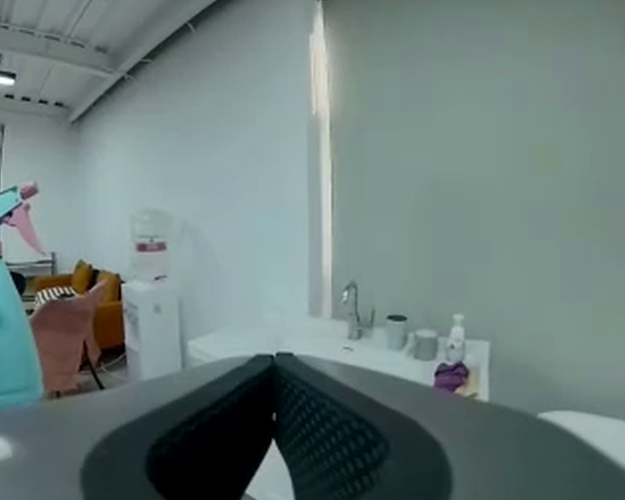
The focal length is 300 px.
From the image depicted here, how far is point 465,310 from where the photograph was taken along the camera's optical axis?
1173mm

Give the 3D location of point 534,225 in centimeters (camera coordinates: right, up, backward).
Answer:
(82.3, 6.9, -99.8)

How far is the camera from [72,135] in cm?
338.0

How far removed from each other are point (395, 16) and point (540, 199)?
100.3 cm

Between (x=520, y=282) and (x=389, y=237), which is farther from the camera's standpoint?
(x=389, y=237)

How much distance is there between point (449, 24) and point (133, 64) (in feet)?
8.305

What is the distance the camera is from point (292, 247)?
4.595 feet

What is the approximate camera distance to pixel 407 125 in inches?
47.23

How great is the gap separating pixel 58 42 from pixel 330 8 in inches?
95.02

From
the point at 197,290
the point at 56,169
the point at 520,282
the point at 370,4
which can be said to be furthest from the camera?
the point at 56,169

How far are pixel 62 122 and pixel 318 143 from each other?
14.211 feet

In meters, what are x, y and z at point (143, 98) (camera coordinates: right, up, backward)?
(-1.459, 1.303, -2.142)

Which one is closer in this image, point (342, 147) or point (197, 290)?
point (342, 147)

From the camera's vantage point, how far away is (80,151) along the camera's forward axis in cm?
333.3

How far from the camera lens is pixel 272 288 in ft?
4.913

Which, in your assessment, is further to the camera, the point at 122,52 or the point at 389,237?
the point at 122,52

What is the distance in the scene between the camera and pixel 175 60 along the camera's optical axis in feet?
6.042

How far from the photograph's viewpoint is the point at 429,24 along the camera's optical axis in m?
1.060

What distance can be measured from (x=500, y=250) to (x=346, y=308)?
730 millimetres

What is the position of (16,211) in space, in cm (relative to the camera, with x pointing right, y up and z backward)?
(-27.1, 2.7, -19.9)

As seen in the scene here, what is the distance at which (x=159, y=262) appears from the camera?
1.730 m

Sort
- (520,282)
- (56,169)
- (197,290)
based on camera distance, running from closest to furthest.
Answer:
(520,282) < (197,290) < (56,169)

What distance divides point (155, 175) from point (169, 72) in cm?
82.8
